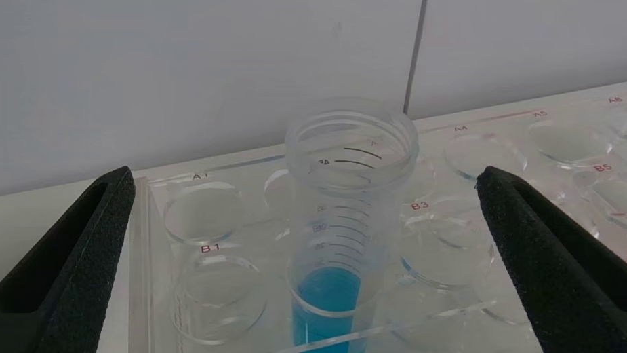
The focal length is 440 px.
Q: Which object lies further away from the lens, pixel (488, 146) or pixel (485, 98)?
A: Pixel (485, 98).
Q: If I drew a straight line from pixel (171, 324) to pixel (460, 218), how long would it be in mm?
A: Approximately 148 millimetres.
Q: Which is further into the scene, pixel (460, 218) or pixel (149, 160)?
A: Pixel (149, 160).
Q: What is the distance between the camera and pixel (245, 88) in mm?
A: Approximately 263 millimetres.
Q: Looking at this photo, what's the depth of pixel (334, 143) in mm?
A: Approximately 294 millimetres.
